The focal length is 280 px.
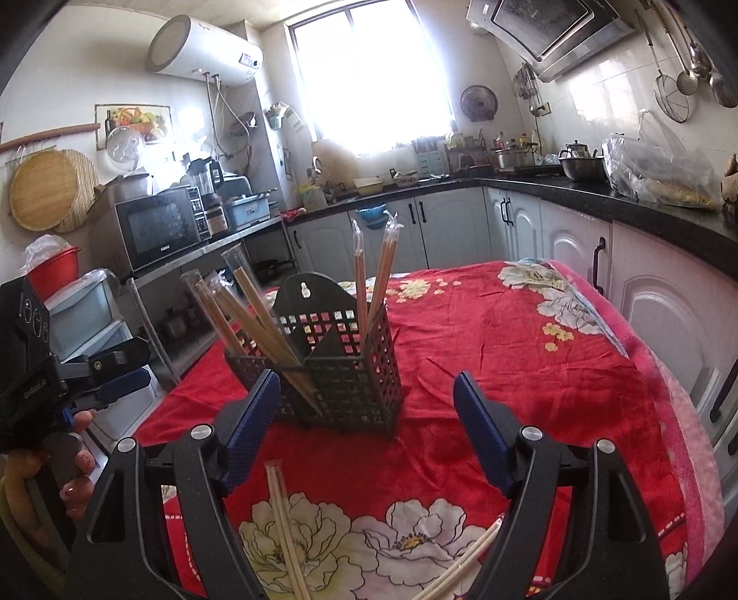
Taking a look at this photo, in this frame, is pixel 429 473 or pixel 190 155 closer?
pixel 429 473

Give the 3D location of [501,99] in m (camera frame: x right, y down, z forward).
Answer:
(1.009, -1.527, 1.537)

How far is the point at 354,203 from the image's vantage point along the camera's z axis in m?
1.62

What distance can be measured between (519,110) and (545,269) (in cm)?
190.1

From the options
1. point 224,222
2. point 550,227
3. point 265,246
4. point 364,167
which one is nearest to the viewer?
point 550,227

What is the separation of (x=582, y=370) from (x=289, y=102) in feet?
8.33

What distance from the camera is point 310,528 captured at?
0.18 m

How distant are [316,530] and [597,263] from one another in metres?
0.62

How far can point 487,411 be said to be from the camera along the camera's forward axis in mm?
83

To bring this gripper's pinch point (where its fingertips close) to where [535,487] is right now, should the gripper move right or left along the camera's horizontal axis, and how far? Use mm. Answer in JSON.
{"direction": "right", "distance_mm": 40}

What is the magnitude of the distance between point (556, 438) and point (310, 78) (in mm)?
2717

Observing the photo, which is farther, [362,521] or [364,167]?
[364,167]

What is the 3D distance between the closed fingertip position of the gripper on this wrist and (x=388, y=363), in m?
0.15

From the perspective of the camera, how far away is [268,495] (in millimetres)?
218

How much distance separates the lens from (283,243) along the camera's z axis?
1.79 metres

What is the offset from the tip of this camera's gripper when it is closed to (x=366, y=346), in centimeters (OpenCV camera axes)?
(-0.2, -0.2, 9.9)

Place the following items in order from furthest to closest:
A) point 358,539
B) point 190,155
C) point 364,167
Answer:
point 364,167 → point 190,155 → point 358,539

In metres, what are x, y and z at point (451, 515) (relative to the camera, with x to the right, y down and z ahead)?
(0.066, 0.165, 0.168)

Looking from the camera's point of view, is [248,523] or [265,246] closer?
[248,523]

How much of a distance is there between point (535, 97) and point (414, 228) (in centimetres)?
128.1

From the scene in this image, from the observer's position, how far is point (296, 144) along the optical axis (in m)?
2.02

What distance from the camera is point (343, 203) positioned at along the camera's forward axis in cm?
164.2

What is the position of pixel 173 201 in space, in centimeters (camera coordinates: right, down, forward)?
(-79.3, -42.0, 91.1)

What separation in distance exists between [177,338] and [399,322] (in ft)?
3.67

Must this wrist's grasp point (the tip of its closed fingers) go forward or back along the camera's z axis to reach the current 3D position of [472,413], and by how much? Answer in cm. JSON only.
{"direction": "back", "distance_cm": 3.7}

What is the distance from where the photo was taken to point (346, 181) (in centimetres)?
205.1

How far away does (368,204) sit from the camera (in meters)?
1.61
